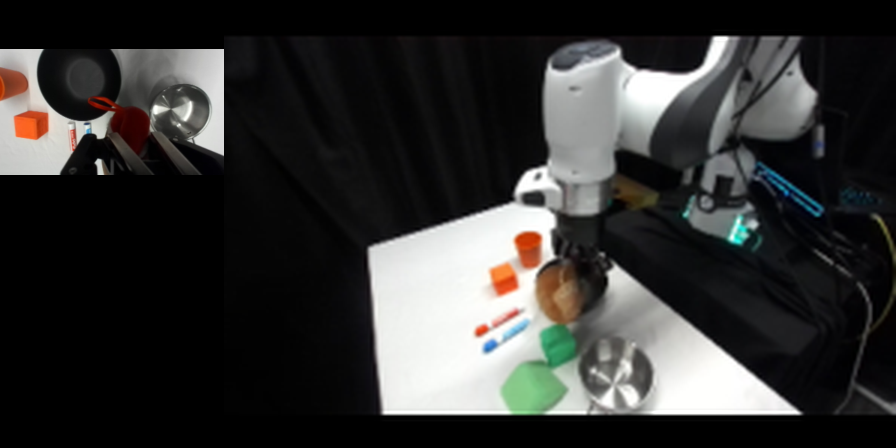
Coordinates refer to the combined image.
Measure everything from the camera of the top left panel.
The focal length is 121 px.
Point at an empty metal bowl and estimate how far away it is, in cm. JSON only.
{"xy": [180, 110], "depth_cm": 29.6}
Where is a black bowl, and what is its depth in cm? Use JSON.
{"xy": [79, 80], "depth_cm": 29.9}
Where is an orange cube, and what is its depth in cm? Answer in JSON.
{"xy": [31, 124], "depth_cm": 28.5}
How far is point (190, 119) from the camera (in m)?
0.291
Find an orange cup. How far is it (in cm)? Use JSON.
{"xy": [10, 84], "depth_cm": 25.1}
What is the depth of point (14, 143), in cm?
35.7
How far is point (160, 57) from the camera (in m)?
0.276
